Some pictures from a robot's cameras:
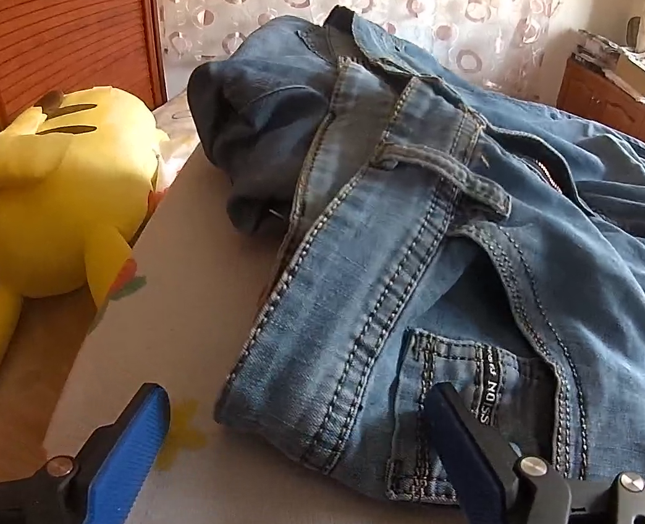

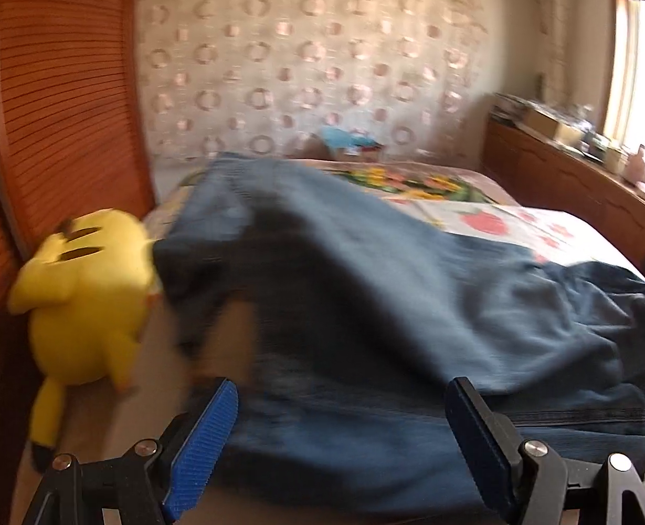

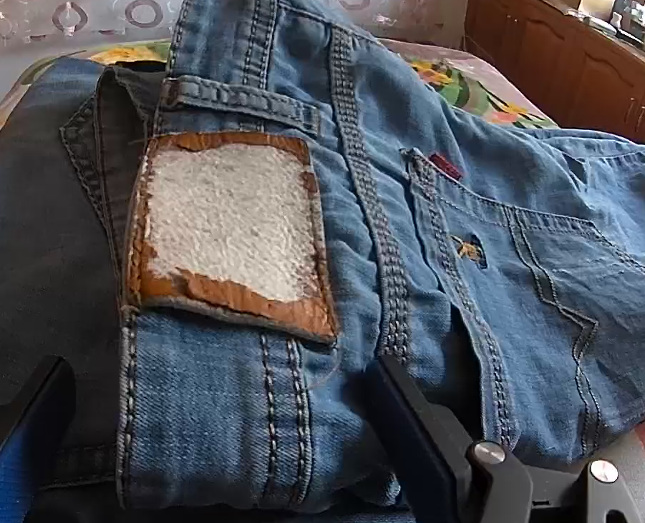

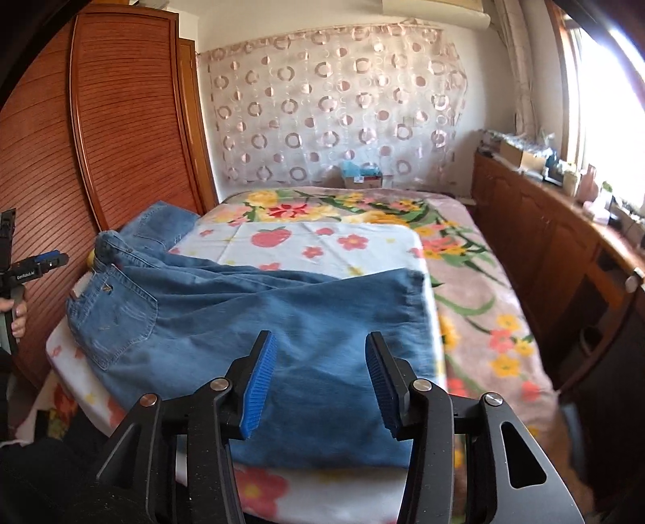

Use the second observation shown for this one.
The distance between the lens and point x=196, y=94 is 1.70 m.
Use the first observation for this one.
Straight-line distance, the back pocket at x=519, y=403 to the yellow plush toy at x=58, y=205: 0.41 m.
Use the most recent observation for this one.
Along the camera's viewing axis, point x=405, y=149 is 2.09 m out.
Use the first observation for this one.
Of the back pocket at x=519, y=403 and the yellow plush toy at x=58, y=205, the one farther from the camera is the yellow plush toy.
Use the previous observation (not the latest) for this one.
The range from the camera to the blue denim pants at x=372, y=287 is 0.12 m.
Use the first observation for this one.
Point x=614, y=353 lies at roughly 0.12 m from the camera.
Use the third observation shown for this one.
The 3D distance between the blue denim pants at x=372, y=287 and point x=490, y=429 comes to 0.06 m.
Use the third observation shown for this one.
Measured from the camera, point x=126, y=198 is 0.15 m away.
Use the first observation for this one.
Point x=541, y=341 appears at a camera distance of 0.13 m.
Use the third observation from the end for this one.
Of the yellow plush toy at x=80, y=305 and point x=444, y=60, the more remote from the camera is point x=444, y=60.
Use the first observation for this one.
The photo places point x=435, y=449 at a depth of 0.09 m.
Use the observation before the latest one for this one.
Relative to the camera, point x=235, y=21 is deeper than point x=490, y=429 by 0.03 m.
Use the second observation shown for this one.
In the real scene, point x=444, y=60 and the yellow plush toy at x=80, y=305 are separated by 2.20 m, point to point.
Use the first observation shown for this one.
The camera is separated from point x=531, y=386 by 0.12 m.
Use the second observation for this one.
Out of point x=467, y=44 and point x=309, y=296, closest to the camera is point x=309, y=296.
